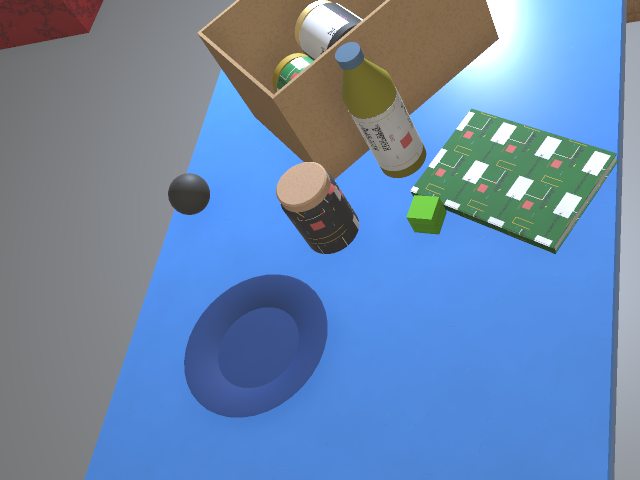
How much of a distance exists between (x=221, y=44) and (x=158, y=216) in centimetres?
132.2

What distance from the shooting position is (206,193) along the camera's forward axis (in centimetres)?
120.5

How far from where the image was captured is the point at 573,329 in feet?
3.012

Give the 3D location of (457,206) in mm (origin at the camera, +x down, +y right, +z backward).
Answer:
(-39, 160, -1046)

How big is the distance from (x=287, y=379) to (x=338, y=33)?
0.440m

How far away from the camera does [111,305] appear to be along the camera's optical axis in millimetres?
2345

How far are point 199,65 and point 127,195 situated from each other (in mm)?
494

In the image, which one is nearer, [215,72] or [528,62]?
[528,62]

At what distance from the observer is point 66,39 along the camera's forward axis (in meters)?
3.161

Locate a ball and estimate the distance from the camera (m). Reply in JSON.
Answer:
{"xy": [189, 194], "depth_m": 1.190}

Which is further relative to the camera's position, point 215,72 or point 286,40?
point 215,72

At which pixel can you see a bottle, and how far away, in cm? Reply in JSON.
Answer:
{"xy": [379, 113], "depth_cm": 103.0}

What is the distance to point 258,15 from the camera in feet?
3.940

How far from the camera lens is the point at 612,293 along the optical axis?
0.923 m

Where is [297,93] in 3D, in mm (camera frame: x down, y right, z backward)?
(-172, -26, -1053)

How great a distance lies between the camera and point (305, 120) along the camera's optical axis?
3.553 feet

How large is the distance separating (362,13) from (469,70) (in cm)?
20.7

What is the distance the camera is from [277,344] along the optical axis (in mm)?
1050

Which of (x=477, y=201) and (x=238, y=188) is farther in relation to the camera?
(x=238, y=188)
